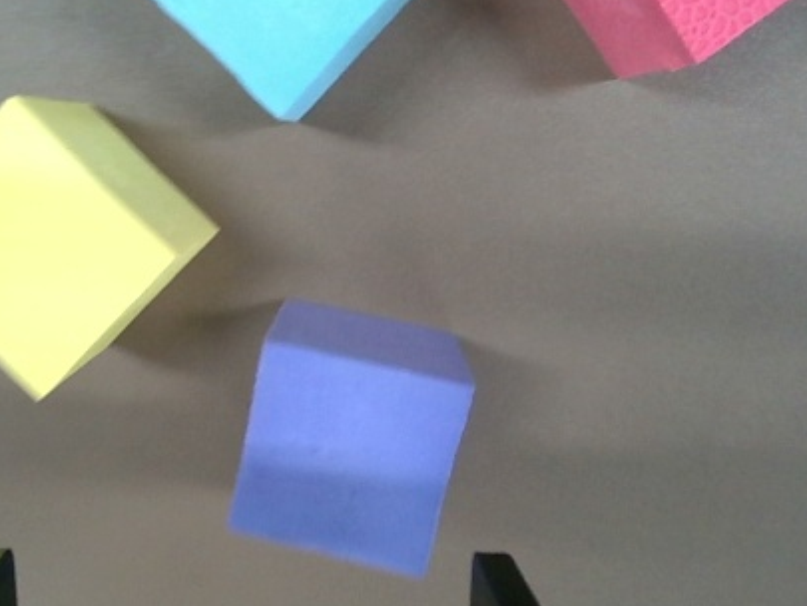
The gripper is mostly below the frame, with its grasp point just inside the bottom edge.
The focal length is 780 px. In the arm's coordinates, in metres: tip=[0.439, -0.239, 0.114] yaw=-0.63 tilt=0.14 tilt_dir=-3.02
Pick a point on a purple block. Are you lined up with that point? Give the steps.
Purple block: at (353, 435)
Where the gripper would land: (276, 482)
Error right in the image ≈ 0.022 m
Error up in the image ≈ 0.015 m
Image right, in the arm's axes = (cos(yaw), sin(yaw)) = (cos(-0.63), sin(-0.63)) = (0.808, -0.589)
Image up, in the arm's axes = (-sin(yaw), cos(yaw)) = (0.589, 0.808)
Move = error right * image right + error up * image up = 0.022 * (0.808, -0.589) + 0.015 * (0.589, 0.808) = (0.027, -0.001) m
Goal = tip + move = (0.439, -0.239) + (0.027, -0.001) = (0.466, -0.240) m
Distance to move = sqrt(0.027^2 + (-0.001)^2) = 0.027 m
Lined up (within 0.02 m)? 0.027 >= 0.02, so no
